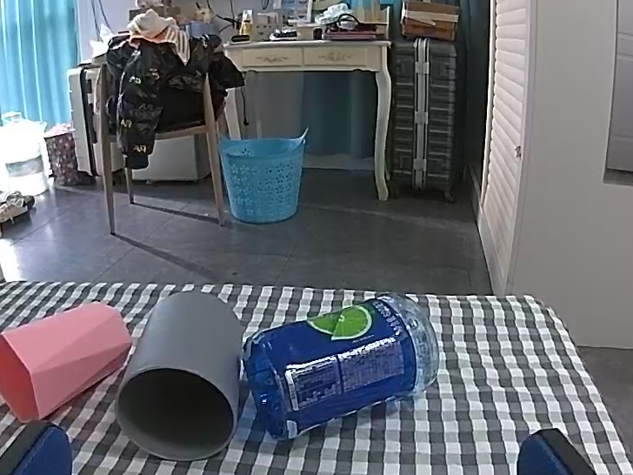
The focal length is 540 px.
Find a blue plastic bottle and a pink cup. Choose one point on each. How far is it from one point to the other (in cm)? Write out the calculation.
Blue plastic bottle: pixel (342, 364), depth ≈ 30.2 cm
Pink cup: pixel (59, 359), depth ≈ 32.5 cm
Gap in the image plane ≈ 18.2 cm
Depth gap = 32.5 − 30.2 = 2.3 cm
Distance = √(gap in the image plane² + depth gap²) = √(18.2² + 2.3²) = 18.3 cm
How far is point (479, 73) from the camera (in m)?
2.179
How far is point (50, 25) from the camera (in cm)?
295.4
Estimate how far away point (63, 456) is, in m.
0.102
